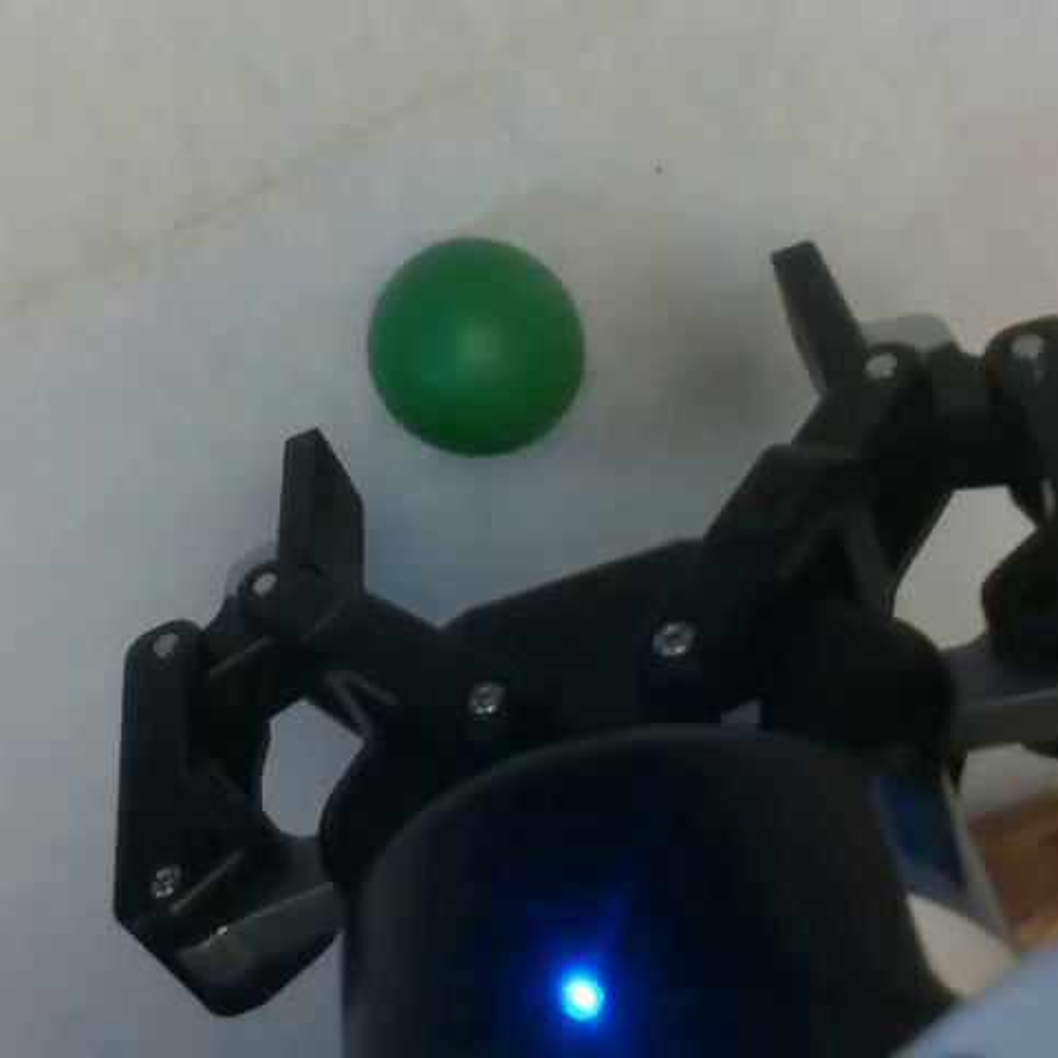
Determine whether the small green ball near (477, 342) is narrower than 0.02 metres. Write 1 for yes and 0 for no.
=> 0
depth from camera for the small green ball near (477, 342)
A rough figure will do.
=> About 10 inches.
